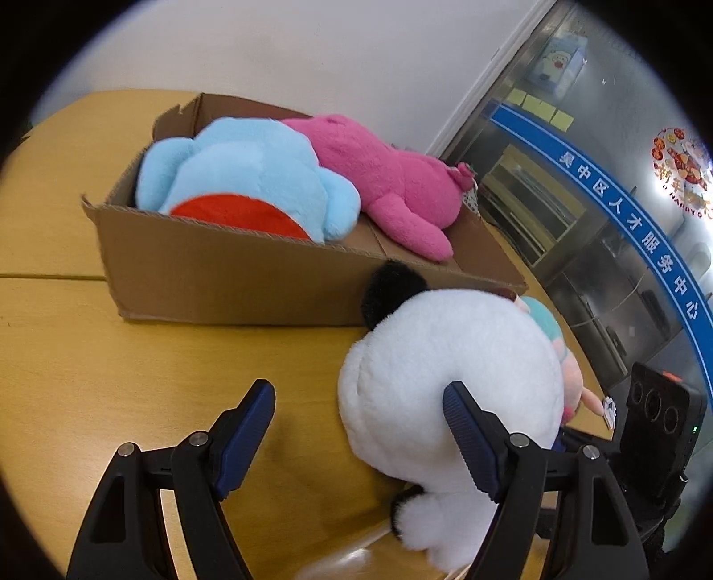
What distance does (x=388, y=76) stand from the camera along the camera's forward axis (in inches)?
26.64

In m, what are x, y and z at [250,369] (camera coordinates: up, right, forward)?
(-0.040, -0.072, 0.169)

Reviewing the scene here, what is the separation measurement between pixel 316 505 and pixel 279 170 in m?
0.208

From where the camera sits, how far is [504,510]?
0.153 feet

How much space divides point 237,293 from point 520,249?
3.064 ft

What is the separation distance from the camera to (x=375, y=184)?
0.310 meters

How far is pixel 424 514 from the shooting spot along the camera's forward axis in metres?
0.123

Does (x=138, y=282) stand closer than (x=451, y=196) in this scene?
Yes

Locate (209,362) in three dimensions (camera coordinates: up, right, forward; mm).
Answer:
(-35, -97, 157)

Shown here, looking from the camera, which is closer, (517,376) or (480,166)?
(517,376)

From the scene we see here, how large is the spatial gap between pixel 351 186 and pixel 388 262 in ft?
0.286

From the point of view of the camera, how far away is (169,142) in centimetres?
12.6

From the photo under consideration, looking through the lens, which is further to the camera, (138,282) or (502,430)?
(138,282)

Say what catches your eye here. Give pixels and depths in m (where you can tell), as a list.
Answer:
- white wall (312, 54)
- cardboard box (232, 277): 0.138 m
- pink plush bear (388, 179): 0.316 m
- wooden table (134, 357): 0.129 m

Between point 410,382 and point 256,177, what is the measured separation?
0.141 metres

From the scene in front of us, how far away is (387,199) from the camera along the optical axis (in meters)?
0.326

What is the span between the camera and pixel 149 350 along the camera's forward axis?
138 millimetres

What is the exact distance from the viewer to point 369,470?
161 millimetres
